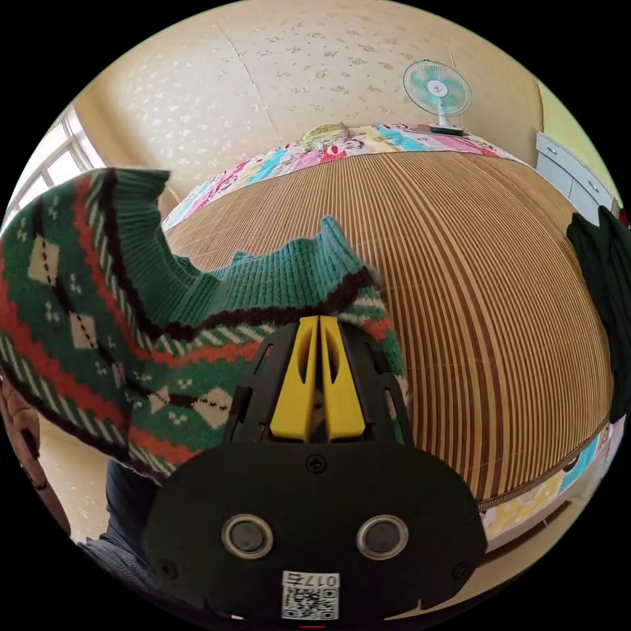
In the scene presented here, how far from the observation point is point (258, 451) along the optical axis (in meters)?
0.046

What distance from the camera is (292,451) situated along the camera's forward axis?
47mm

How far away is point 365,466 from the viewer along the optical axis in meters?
0.042

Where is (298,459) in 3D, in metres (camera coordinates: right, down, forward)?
(-0.005, 0.039, 0.045)

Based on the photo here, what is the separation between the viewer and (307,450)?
0.154ft

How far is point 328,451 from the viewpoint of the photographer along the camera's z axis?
47 millimetres

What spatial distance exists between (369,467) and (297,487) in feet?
0.069

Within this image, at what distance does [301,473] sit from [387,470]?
0.081 feet

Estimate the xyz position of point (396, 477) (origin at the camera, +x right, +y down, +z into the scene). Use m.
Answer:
(0.023, 0.044, 0.038)

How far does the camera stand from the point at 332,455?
0.149ft

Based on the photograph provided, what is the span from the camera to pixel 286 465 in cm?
4.3

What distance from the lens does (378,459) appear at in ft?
0.143

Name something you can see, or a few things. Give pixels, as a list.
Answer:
- small fan [436, 89]
- bed [559, 486]
